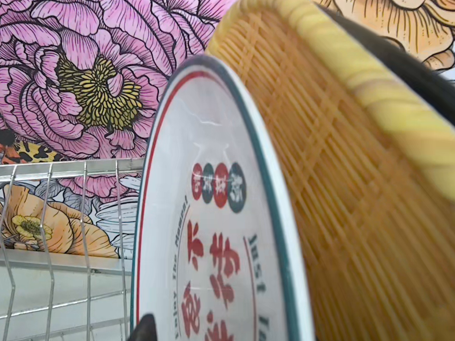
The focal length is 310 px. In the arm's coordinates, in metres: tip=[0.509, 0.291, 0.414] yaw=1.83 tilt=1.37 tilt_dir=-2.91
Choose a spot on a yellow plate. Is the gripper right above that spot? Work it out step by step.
Yellow plate: pixel (384, 195)
Spot straight below the gripper: (223, 325)
Offset right in the picture ≈ 0.036 m
Offset up in the picture ≈ 0.014 m
Picture right, in the arm's axes = (cos(yaw), sin(yaw)) = (cos(1.83), sin(1.83)) = (-0.256, 0.967)
Picture up, in the arm's axes = (-sin(yaw), cos(yaw)) = (-0.967, -0.256)
Move = offset right · picture right + offset up · picture up = 0.036 · (-0.256, 0.967) + 0.014 · (-0.967, -0.256) = (-0.023, 0.031) m
Target = tip + move = (0.509, 0.291) + (-0.023, 0.031) = (0.486, 0.322) m
Length of the move = √((-0.023)² + 0.031²) = 0.039 m
Lined up (within 0.02 m)? 0.039 ≥ 0.02, so no
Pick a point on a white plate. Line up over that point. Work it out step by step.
White plate: pixel (218, 243)
Spot straight below the gripper: (223, 325)
Offset right in the picture ≈ -0.002 m
Offset up in the picture ≈ 0.033 m
Picture right, in the arm's axes = (cos(yaw), sin(yaw)) = (cos(1.83), sin(1.83)) = (-0.256, 0.967)
Picture up, in the arm's axes = (-sin(yaw), cos(yaw)) = (-0.967, -0.256)
Move = offset right · picture right + offset up · picture up = -0.002 · (-0.256, 0.967) + 0.033 · (-0.967, -0.256) = (-0.031, -0.010) m
Target = tip + move = (0.509, 0.291) + (-0.031, -0.010) = (0.478, 0.281) m
Length of the move = √((-0.031)² + (-0.010)²) = 0.033 m
Already lined up (within 0.02 m)? 0.033 ≥ 0.02, so no
